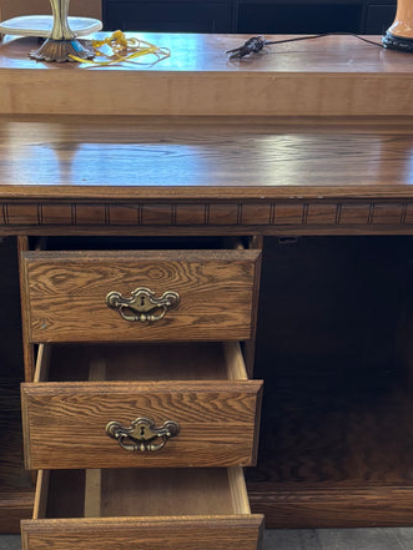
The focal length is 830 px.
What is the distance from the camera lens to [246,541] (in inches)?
47.5

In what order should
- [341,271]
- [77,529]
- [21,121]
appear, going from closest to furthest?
[77,529]
[21,121]
[341,271]

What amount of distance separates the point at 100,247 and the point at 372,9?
7.23ft

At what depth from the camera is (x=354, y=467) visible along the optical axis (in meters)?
1.57

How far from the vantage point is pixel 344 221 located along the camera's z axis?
1267 millimetres

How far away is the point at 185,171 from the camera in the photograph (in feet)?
4.13

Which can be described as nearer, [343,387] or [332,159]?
[332,159]

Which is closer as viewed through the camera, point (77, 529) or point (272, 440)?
point (77, 529)

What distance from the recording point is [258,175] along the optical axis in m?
1.26

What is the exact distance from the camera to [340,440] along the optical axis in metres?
1.64

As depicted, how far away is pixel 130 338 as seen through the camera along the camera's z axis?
1237 mm

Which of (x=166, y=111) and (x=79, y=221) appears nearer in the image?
(x=79, y=221)

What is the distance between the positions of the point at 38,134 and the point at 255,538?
0.74 metres

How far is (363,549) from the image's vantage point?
59.7 inches

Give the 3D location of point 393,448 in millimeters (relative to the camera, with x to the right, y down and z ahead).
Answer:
(360, 335, 1617)

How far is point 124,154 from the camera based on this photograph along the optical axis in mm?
1320

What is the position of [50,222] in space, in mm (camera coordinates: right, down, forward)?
(-230, -77, 1211)

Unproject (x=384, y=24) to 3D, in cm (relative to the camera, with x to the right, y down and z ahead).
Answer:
(72, -102, 342)

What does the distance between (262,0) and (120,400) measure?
241cm

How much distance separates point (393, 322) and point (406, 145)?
0.50 m

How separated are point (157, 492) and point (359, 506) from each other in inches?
15.9

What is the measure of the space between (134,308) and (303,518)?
1.93 feet

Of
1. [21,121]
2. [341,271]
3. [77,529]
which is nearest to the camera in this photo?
[77,529]
